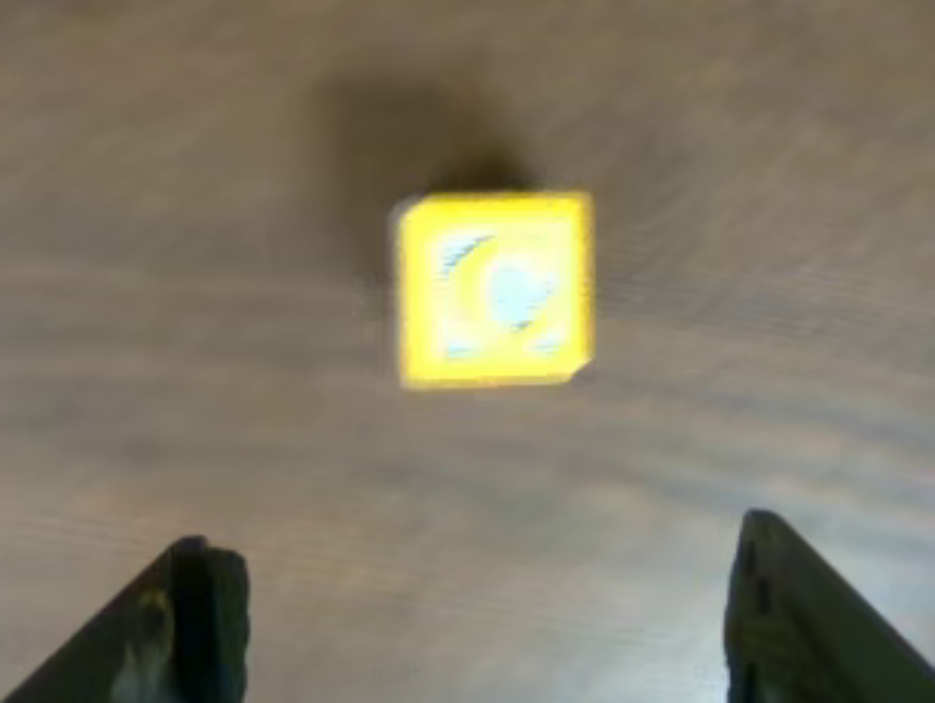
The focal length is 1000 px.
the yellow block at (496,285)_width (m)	0.033
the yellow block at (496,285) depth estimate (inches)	6.5
